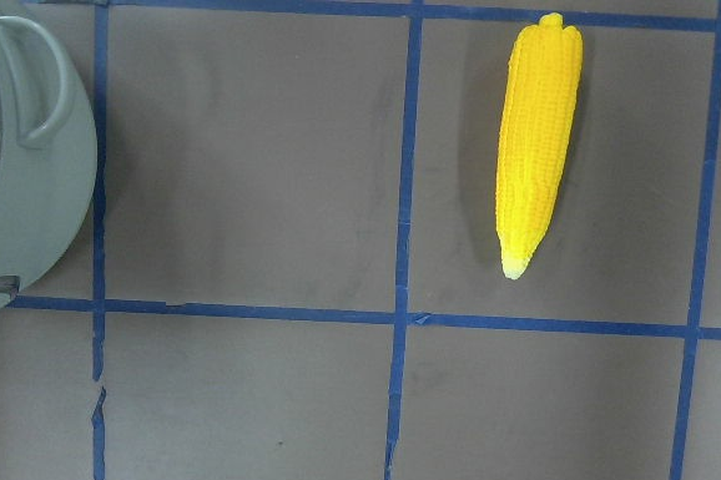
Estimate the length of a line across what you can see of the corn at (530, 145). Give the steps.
Physical size ≈ 4.8 cm
Opposite edges: (500, 141), (568, 150)
Size in the image = √((568 - 500)² + (150 - 141)²) = 69 px
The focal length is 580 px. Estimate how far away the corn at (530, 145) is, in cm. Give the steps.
Distance from the camera = focal length · physical size / size in the image = 580 · 4.8 / 69 = 40.3 cm
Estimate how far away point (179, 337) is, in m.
0.47
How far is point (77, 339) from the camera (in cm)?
46.9
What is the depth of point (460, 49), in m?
0.44
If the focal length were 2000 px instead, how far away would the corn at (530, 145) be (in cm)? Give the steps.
Distance from the camera = focal length · physical size / size in the image = 2000 · 4.8 / 69 = 139.1 cm
